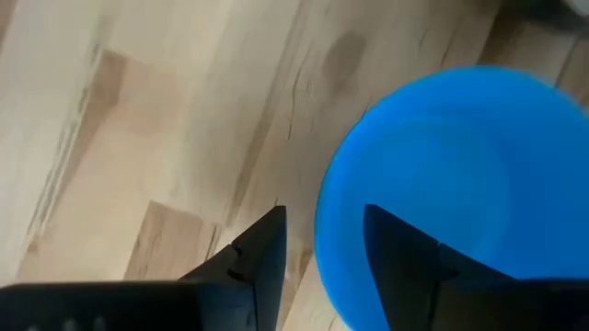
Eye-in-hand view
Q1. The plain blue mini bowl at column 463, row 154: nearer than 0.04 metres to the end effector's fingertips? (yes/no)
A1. No

